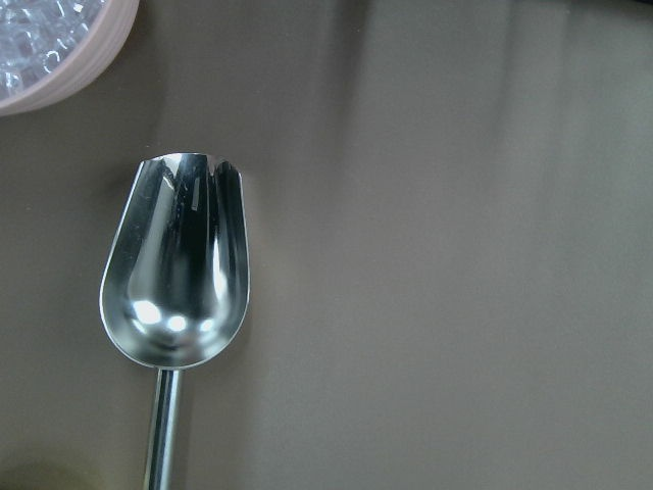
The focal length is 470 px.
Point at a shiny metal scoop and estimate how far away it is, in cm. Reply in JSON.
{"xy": [176, 264], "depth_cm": 31.8}
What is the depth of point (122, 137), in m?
0.338
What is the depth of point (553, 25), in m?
0.330
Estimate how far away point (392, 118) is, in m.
0.336
